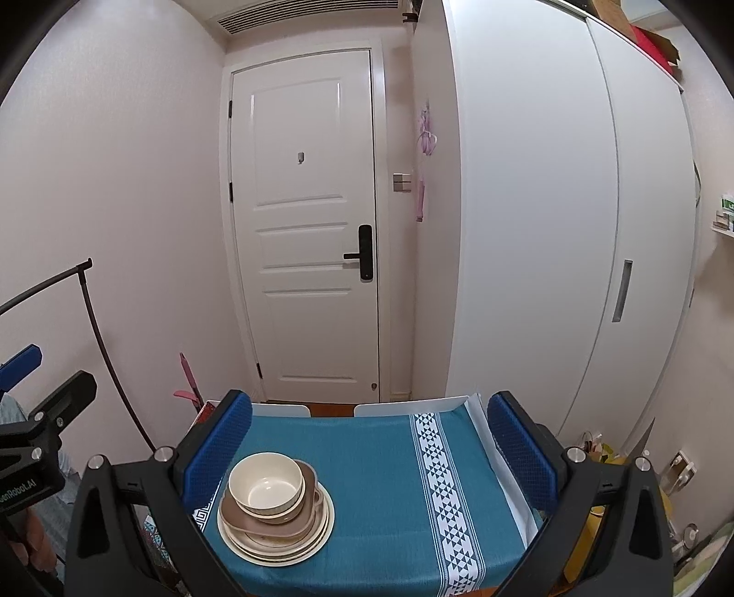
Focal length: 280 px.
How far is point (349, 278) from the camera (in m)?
1.531
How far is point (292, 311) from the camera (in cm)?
160.7
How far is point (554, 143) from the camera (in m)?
0.501
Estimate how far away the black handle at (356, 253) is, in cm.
147.7
